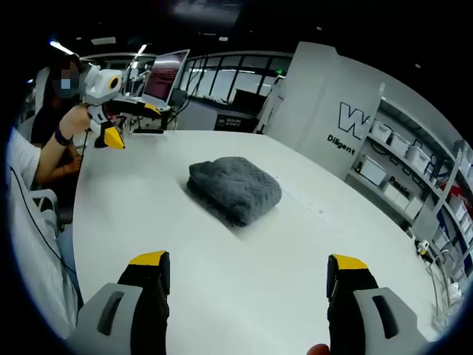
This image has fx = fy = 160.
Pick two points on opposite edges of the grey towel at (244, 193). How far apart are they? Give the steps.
Actual span: about 17.1 cm
Opposite edges: (205, 162), (266, 211)
Apparent span = sqrt((266 - 205)^2 + (211 - 162)^2) = 78 px
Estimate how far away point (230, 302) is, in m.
0.172
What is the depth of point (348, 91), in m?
1.828
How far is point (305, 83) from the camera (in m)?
2.163
